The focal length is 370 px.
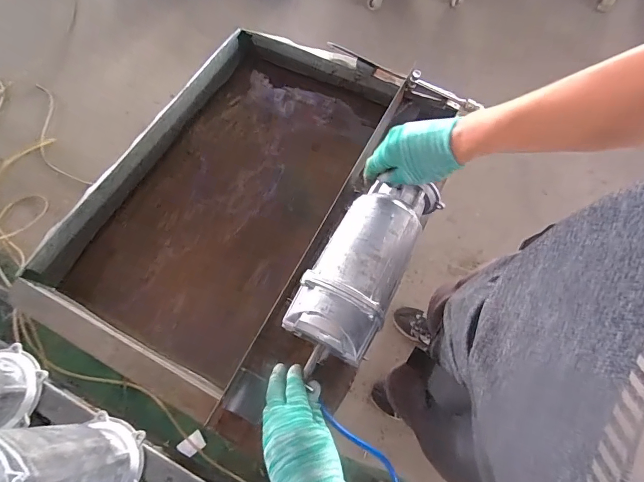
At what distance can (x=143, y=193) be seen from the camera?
33.50 inches

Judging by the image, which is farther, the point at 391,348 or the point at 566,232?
the point at 391,348

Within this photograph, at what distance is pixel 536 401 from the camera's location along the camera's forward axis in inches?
10.19

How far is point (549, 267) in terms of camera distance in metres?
0.322

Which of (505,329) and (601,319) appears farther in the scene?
(505,329)

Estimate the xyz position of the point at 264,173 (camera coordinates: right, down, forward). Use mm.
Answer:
(-122, -146, 801)

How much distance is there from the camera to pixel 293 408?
0.444 meters

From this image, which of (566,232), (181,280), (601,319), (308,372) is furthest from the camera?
(181,280)

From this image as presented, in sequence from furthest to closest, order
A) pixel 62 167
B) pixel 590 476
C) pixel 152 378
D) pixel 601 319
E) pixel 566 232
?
pixel 62 167 → pixel 152 378 → pixel 566 232 → pixel 601 319 → pixel 590 476

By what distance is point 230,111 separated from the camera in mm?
915

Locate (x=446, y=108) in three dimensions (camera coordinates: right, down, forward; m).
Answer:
(0.263, -0.280, 0.766)

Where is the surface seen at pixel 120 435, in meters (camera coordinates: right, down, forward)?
(-0.282, 0.274, 0.536)

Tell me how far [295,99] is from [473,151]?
1.879ft

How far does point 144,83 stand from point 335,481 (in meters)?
2.040

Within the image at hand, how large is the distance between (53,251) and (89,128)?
1.332 m

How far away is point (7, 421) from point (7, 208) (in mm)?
1523

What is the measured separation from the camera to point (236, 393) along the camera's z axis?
55.2cm

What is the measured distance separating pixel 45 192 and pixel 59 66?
0.880 metres

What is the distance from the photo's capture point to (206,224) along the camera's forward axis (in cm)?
77.3

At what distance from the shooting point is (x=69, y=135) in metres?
1.753

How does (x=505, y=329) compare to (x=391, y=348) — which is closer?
(x=505, y=329)

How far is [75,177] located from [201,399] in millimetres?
1536

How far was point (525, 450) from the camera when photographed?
0.241m
